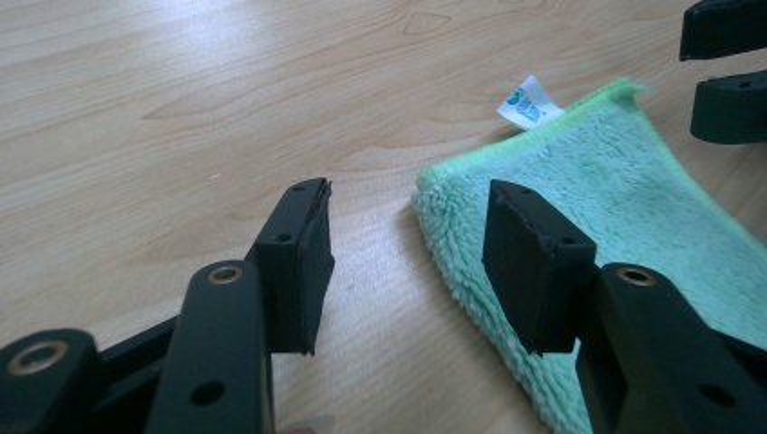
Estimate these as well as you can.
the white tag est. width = 0.02 m
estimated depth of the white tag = 0.17 m
